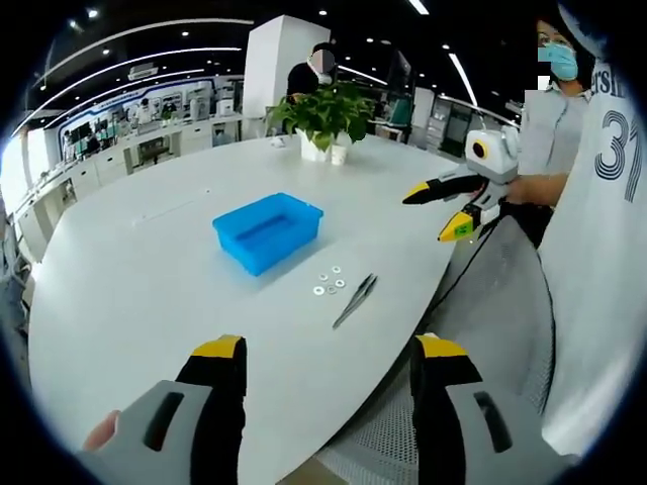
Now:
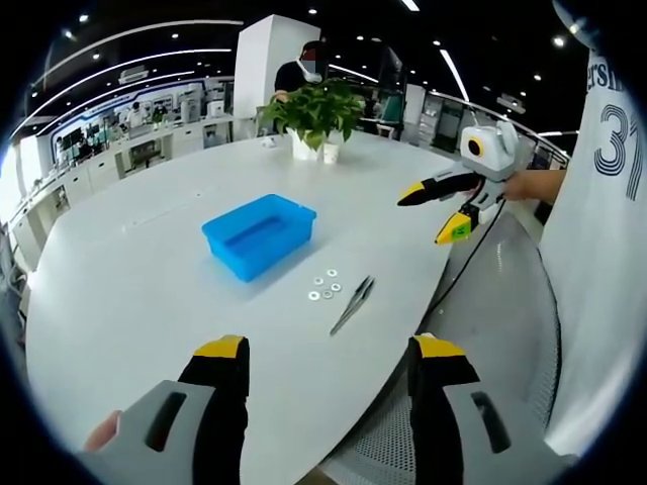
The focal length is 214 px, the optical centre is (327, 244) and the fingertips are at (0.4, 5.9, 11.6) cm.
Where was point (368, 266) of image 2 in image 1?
[372, 264]
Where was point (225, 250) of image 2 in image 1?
[235, 244]
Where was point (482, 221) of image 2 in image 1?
[484, 221]
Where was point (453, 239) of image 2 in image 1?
[455, 238]
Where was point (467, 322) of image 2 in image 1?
[466, 320]
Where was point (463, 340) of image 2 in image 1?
[460, 334]
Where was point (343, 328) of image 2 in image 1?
[344, 323]
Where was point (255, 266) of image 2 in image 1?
[263, 260]
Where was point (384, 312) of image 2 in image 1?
[386, 309]
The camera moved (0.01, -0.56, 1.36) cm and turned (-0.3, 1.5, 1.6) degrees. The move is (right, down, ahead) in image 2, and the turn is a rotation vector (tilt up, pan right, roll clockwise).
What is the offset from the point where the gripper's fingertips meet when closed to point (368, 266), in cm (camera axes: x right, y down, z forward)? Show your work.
Match in image 1: (372, 264)
Lens distortion: small
Without the rotation = (372, 264) rotated by (0.3, -1.5, -1.6) degrees = (367, 262)
Parallax in y = 262 - 266 = -4 px, too small to triangulate
Depth ~ 35.8 cm
Right of the camera ~ 7.1 cm
Down from the camera ~ 3.7 cm
Offset = (right, down, depth) - fingertips = (7.1, 3.7, 35.8) - (0.4, 5.9, 11.6) = (6.7, -2.2, 24.2) cm
Would the fingertips close on that exact spot? no
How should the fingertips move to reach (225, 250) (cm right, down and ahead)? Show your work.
Match in image 1: (235, 244)
Lens distortion: small
Without the rotation = (235, 244) rotated by (0.3, -1.5, -1.6) degrees = (228, 246)
Parallax in y = 246 - 250 = -4 px, too small to triangulate
Depth ~ 27.8 cm
Right of the camera ~ -14.3 cm
Down from the camera ~ 0.8 cm
Offset = (right, down, depth) - fingertips = (-14.3, 0.8, 27.8) - (0.4, 5.9, 11.6) = (-14.7, -5.1, 16.2) cm
Would the fingertips close on that exact spot? no
